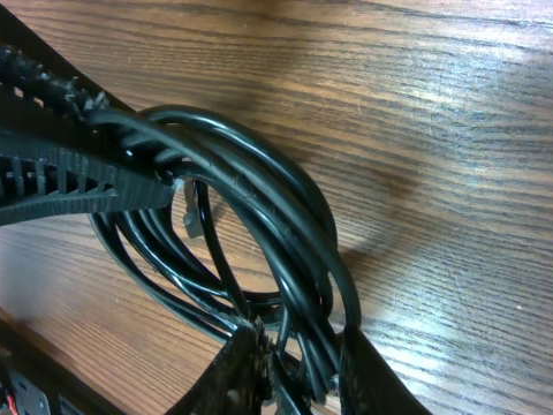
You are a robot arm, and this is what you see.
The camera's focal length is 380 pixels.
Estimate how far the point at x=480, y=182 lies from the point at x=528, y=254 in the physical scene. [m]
~0.031 metres
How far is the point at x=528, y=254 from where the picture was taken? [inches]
Approximately 5.1 inches.
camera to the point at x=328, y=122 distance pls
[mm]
Roughly 161 millimetres.
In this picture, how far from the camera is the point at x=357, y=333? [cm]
The point at x=357, y=333 sits about 8.5 centimetres away.
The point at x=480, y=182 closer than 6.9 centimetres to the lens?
No
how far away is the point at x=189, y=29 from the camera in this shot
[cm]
That's 19.2 centimetres.
